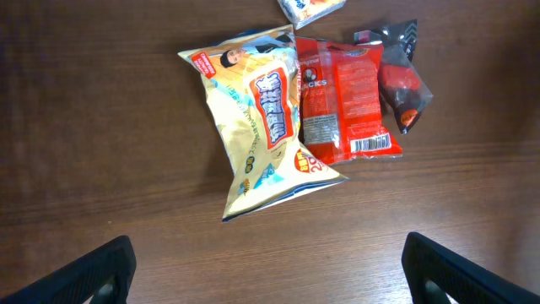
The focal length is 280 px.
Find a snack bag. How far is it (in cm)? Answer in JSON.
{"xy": [248, 67], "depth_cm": 28.5}
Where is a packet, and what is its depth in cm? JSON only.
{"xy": [406, 93], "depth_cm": 32.9}
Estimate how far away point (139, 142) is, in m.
0.317
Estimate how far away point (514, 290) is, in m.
0.058
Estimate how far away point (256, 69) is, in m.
0.285
